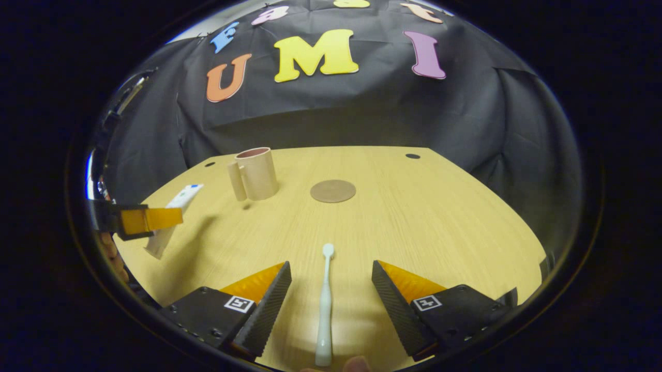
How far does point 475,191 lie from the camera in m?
0.274

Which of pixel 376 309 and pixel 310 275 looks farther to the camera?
pixel 310 275

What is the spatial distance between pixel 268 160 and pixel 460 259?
34.4cm

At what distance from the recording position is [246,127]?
0.624 m

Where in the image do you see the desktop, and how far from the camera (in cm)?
(439,217), 21.8 cm

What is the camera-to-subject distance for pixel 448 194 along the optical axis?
277 mm

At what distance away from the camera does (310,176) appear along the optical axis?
37.9 cm

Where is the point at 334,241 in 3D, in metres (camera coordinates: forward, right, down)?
(0.197, 0.003, 0.071)

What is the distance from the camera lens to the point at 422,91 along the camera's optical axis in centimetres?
44.5

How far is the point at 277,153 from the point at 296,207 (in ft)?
1.379

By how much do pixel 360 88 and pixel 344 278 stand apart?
63.6cm

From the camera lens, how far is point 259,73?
0.505 meters

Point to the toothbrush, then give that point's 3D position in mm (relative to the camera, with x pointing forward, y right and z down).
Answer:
(324, 304), at (115, -7, 115)

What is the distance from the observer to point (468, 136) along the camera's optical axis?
0.487m

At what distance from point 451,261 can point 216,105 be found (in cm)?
105.2

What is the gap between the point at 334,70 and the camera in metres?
0.469

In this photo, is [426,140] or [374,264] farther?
[426,140]

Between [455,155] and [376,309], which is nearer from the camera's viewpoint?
[376,309]

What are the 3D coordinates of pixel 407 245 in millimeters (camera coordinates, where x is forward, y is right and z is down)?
(180, 92, 76)
